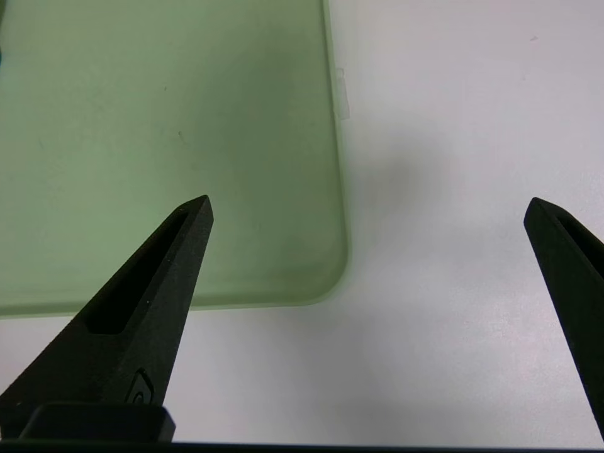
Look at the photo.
Camera distance of the spot at pixel (x=234, y=126)? Answer: roughly 10.4 in
Camera distance of the spot at pixel (x=512, y=58)? Answer: roughly 8.6 in
Camera distance of the spot at pixel (x=229, y=89)? Answer: roughly 10.4 in
Camera distance of the spot at pixel (x=204, y=296)? Answer: roughly 11.0 in
Camera distance of the spot at pixel (x=76, y=73)? Answer: roughly 11.5 in
Camera distance of the spot at pixel (x=374, y=140)? Answer: roughly 9.5 in
what depth is the spot at pixel (x=489, y=121) at Answer: roughly 8.8 in
